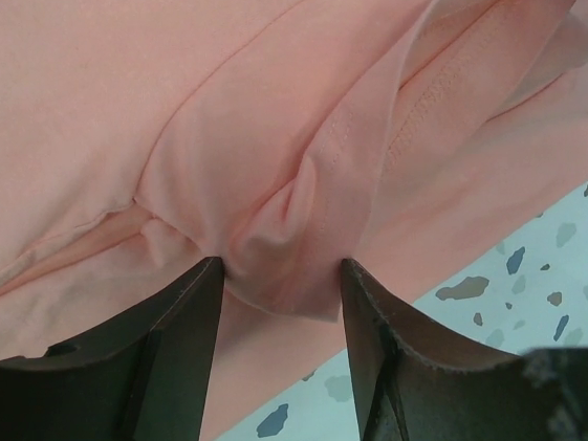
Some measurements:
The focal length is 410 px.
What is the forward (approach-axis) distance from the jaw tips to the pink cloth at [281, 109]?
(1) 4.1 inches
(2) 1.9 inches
2
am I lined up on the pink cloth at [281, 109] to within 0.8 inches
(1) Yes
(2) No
2
